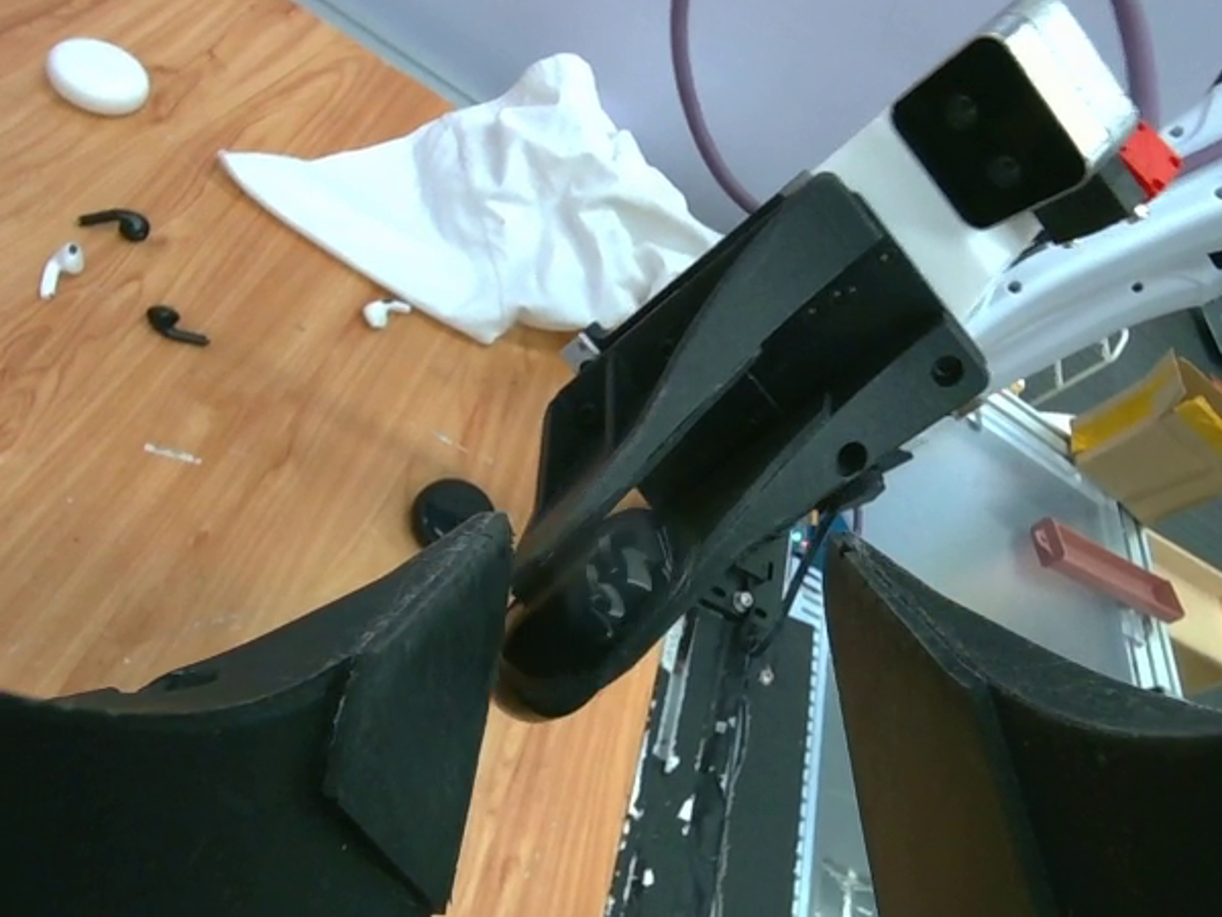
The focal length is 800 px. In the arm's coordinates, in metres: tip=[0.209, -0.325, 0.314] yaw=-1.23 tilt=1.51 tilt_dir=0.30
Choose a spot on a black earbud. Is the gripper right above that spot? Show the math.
Black earbud: pixel (133, 225)
Going straight down, the gripper lands at: (642, 548)
Offset right in the image ≈ -0.183 m
Offset up in the image ≈ 0.273 m
Image right, in the arm's axes = (cos(yaw), sin(yaw)) = (cos(-1.23), sin(-1.23)) = (0.334, -0.942)
Image up, in the arm's axes = (-sin(yaw), cos(yaw)) = (0.942, 0.334)
Move = offset right · image right + offset up · image up = -0.183 · (0.334, -0.942) + 0.273 · (0.942, 0.334) = (0.196, 0.264) m
Goal = tip + move = (0.209, -0.325) + (0.196, 0.264) = (0.405, -0.061) m
Distance to move = √(0.196² + 0.264²) = 0.329 m
Lined up (within 0.02 m)? 0.329 ≥ 0.02, so no
